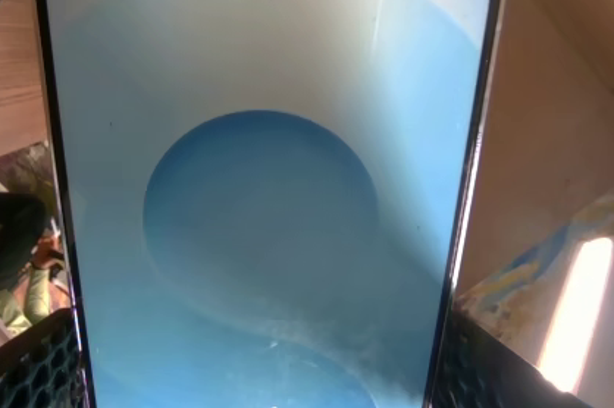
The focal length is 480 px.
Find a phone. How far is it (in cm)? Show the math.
Location: (266, 60)
Edge pixels: (58, 178), (472, 178)
Span in pixels = 472 - 58 = 414 px
Actual span ≈ 6.9 cm
Depth = focal length · actual span / span in pixels = 480 · 6.9 / 414 = 8.0 cm
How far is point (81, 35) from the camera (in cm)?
7.2
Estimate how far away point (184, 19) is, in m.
0.071
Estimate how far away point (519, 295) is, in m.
2.571
